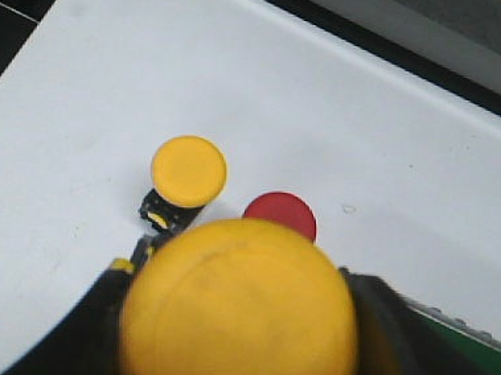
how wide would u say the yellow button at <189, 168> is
3.7 centimeters
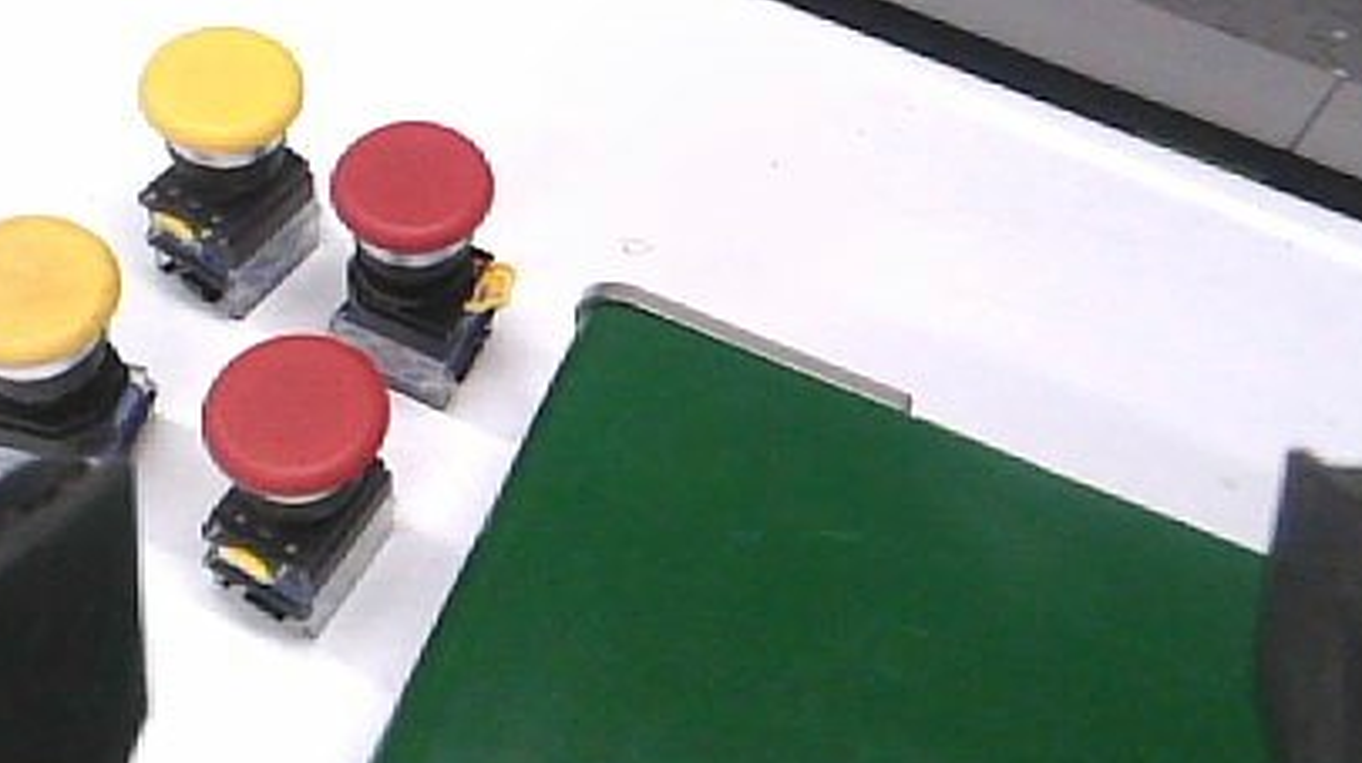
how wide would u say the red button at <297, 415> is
3.7 centimeters
